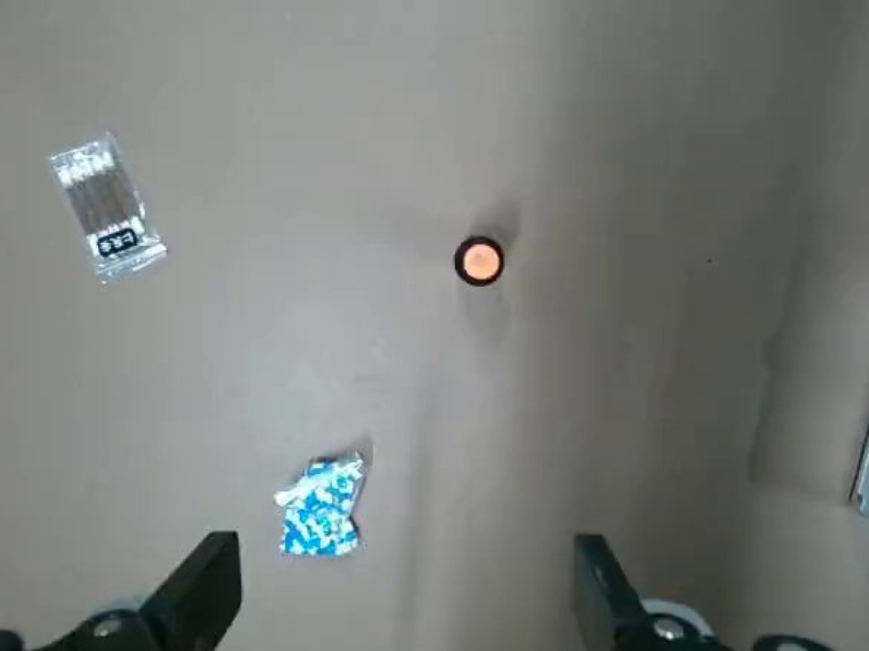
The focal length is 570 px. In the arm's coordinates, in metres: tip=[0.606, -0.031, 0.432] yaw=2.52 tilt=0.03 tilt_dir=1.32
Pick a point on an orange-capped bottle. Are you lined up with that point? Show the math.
Orange-capped bottle: pixel (479, 261)
Where the gripper would land: (435, 345)
Gap right in the image ≈ 0.038 m
Gap up in the image ≈ 0.084 m
Image right, in the arm's axes = (cos(yaw), sin(yaw)) = (cos(2.52), sin(2.52)) = (-0.813, 0.582)
Image up, in the arm's axes = (-sin(yaw), cos(yaw)) = (-0.582, -0.813)
Move = gap right × image right + gap up × image up = 0.038 × (-0.813, 0.582) + 0.084 × (-0.582, -0.813) = (-0.080, -0.046) m
Target = tip + move = (0.606, -0.031) + (-0.080, -0.046) = (0.526, -0.077) m
Distance to move = √((-0.080)² + (-0.046)²) = 0.092 m
Lined up (within 0.02 m)? 0.092 ≥ 0.02, so no
